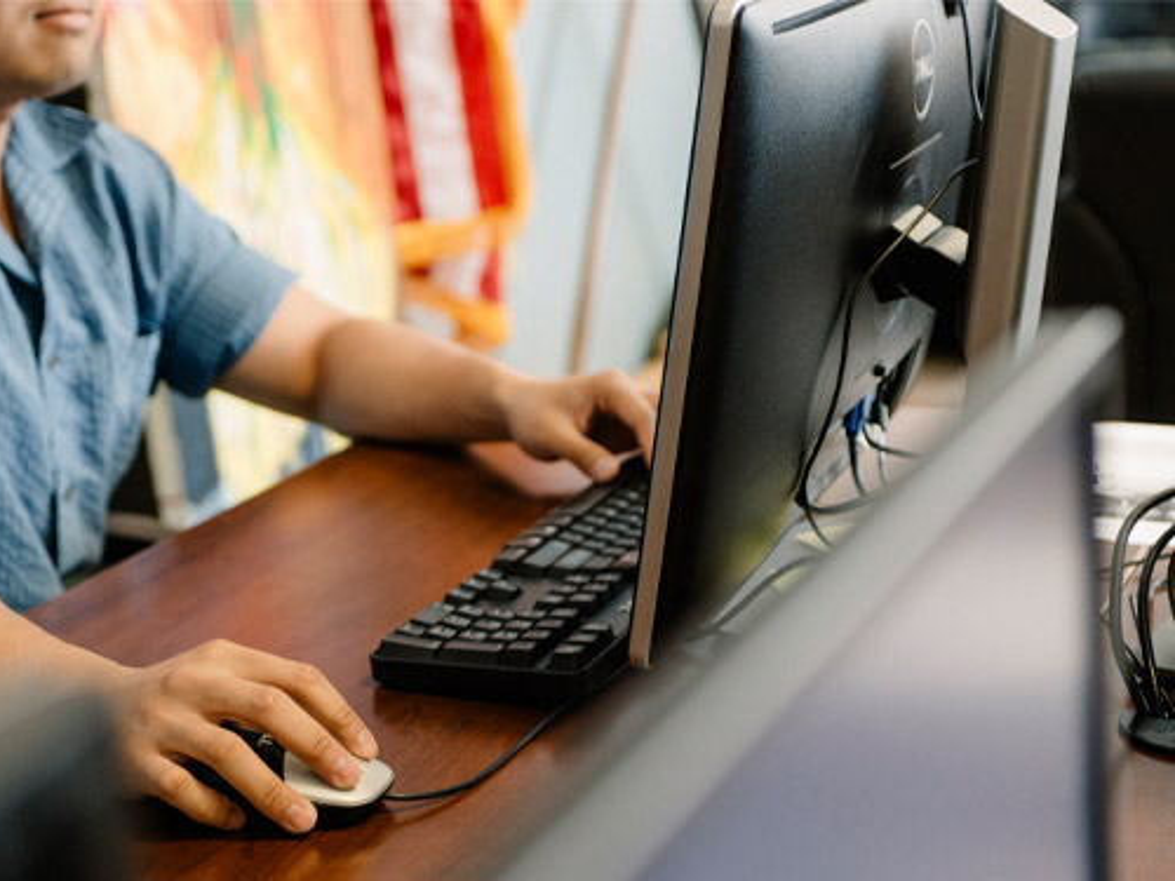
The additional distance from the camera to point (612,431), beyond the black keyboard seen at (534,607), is 0.34 m.
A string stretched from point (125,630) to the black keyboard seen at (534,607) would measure 0.27 m.
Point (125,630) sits 1.49 m from the camera.
